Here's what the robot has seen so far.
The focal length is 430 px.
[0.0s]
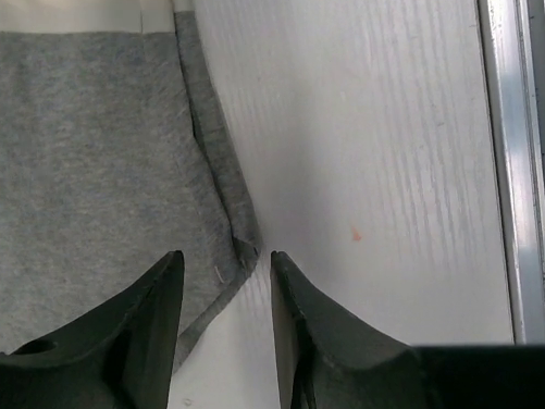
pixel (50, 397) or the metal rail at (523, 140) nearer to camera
pixel (50, 397)
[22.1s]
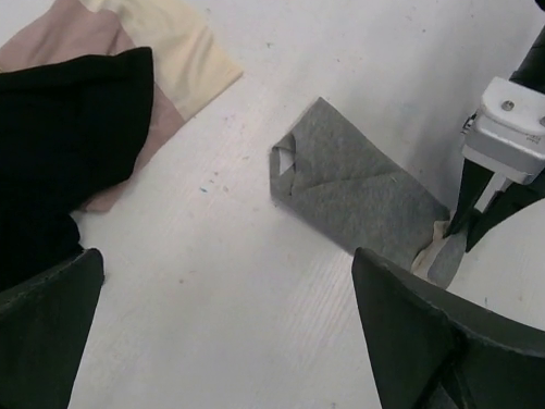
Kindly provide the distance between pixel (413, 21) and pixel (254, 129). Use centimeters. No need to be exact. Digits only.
22
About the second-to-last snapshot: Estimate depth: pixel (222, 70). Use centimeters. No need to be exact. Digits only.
17
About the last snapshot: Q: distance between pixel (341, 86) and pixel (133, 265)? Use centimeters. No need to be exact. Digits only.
25
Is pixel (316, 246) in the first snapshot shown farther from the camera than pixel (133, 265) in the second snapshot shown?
No.
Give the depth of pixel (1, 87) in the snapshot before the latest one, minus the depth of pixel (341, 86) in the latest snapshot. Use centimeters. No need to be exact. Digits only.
-24
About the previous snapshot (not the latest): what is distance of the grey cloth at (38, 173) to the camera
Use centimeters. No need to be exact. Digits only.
18
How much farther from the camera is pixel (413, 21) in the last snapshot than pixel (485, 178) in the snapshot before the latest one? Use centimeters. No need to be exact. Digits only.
29
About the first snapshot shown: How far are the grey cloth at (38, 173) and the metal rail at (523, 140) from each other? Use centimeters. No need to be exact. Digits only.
20
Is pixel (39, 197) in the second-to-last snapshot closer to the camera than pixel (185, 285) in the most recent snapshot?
Yes.
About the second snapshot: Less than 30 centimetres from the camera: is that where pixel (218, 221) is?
No.
